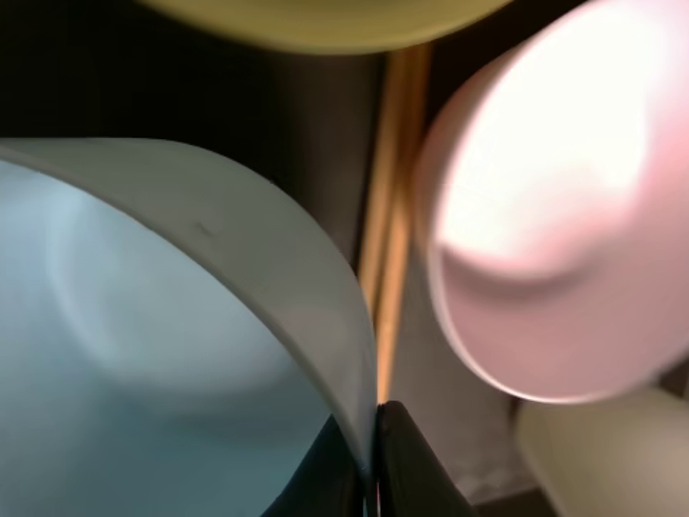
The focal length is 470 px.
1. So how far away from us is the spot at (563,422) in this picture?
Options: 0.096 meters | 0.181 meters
0.181 meters
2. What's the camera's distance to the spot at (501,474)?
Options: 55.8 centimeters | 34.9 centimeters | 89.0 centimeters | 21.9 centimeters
21.9 centimeters
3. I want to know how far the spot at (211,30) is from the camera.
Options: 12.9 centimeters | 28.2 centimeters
12.9 centimeters
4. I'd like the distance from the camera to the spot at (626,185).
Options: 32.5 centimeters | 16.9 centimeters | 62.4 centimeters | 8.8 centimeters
16.9 centimeters
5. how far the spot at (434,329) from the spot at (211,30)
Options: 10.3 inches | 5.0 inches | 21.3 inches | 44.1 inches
5.0 inches
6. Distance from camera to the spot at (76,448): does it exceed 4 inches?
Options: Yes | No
Yes
